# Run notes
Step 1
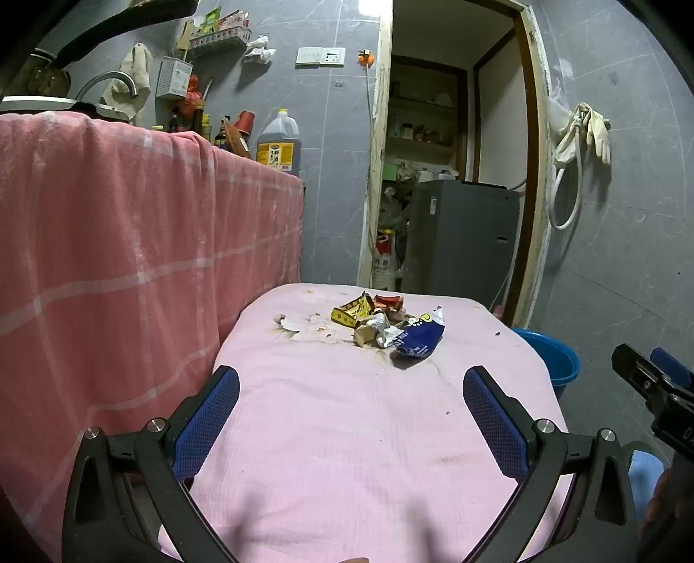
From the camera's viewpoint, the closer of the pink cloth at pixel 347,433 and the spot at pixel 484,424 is the spot at pixel 484,424.
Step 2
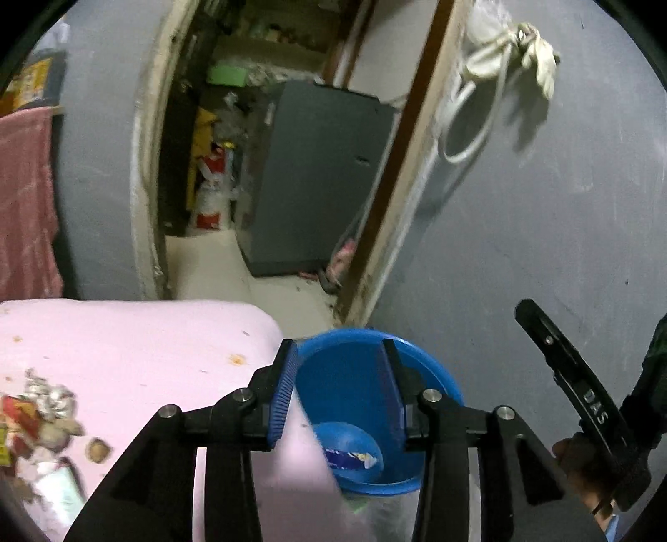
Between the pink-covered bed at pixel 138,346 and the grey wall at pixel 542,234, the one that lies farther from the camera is the grey wall.
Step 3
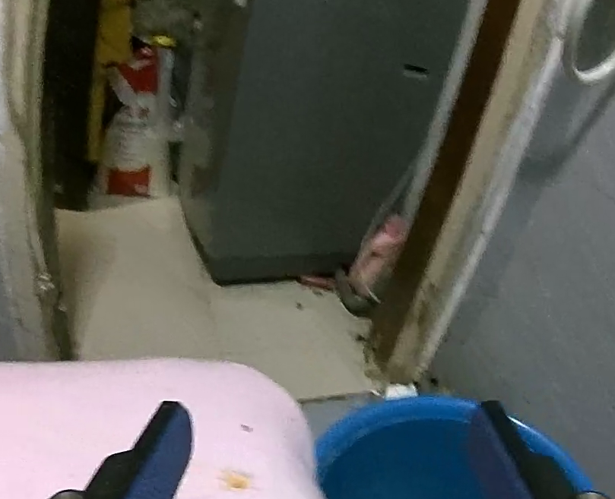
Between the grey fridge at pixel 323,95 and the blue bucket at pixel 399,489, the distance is 0.8m.
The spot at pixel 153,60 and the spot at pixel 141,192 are 0.4m apart.
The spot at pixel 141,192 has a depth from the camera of 1.4m.
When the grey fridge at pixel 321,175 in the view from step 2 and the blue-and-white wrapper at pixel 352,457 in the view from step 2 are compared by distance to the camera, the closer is the blue-and-white wrapper.
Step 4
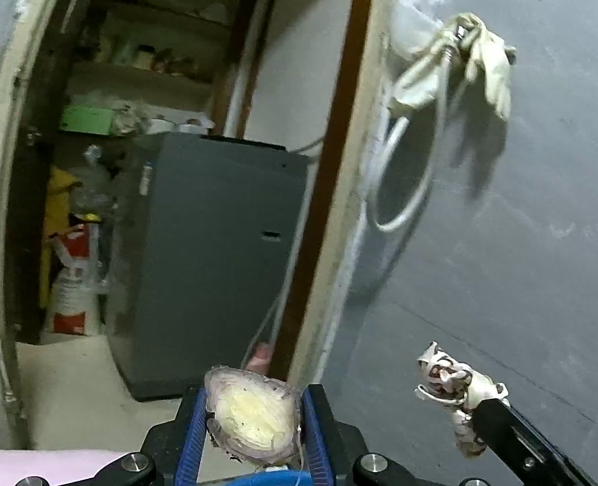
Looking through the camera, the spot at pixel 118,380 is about 1.1m away.
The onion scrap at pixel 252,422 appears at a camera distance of 0.1m.
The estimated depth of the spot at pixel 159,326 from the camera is 1.0m.
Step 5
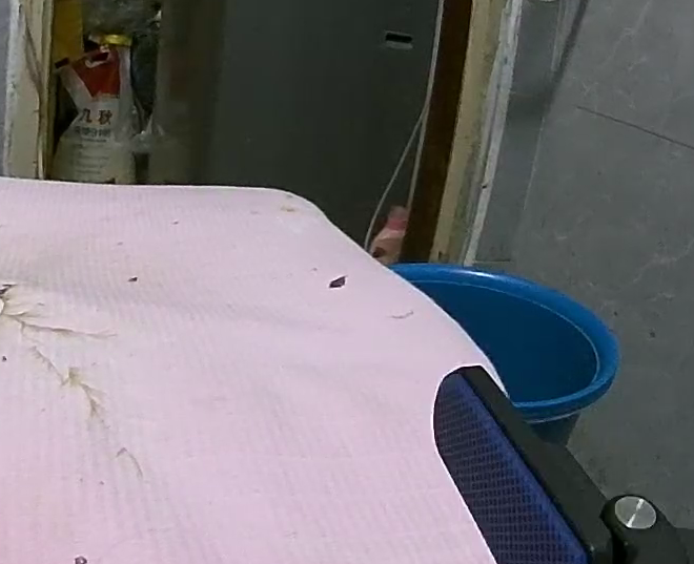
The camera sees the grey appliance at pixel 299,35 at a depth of 1.2m.
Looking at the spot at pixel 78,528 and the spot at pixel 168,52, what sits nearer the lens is the spot at pixel 78,528.
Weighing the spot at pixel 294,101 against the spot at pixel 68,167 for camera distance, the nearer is the spot at pixel 294,101.
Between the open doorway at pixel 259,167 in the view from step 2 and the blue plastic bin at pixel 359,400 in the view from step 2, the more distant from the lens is the open doorway.
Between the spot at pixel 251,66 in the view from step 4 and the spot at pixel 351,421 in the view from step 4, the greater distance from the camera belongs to the spot at pixel 251,66 in the view from step 4.
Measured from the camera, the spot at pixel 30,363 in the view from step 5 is 0.2m away.
